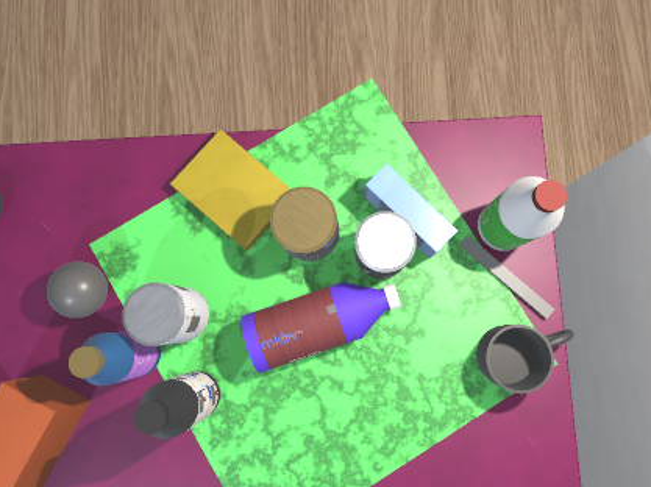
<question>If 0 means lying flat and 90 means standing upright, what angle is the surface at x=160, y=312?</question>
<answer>about 0 deg</answer>
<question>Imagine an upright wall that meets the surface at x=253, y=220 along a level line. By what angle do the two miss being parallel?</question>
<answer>about 89 deg</answer>
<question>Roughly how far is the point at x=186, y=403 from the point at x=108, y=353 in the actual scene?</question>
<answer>about 94 millimeters</answer>
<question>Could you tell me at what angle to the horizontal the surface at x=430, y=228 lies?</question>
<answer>about 0 deg</answer>
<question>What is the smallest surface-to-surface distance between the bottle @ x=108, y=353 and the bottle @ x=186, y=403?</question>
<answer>about 32 millimeters</answer>
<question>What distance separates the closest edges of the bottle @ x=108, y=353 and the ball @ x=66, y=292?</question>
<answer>about 40 millimeters</answer>
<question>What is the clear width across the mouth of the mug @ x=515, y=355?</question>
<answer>about 69 millimeters</answer>
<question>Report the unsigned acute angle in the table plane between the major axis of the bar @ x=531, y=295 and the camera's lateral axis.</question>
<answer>about 42 deg</answer>
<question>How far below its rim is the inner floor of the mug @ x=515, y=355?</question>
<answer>about 63 millimeters</answer>
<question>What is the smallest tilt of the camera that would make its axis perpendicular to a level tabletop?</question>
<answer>about 7 deg</answer>
